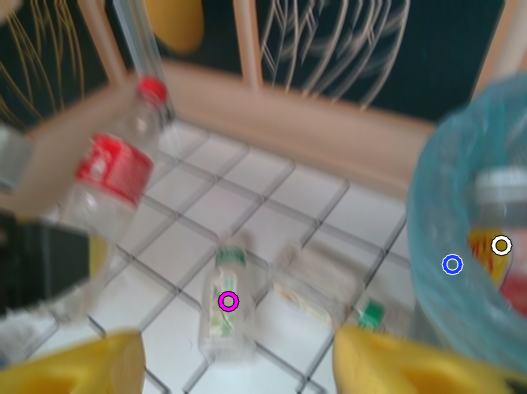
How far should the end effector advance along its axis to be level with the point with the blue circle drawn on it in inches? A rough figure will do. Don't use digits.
Two inches.
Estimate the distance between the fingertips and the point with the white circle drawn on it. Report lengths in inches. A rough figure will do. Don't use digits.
Eight inches.
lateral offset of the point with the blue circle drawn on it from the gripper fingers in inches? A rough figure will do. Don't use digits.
Right four inches.
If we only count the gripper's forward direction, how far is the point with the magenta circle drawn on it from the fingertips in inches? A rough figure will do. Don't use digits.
Ten inches.
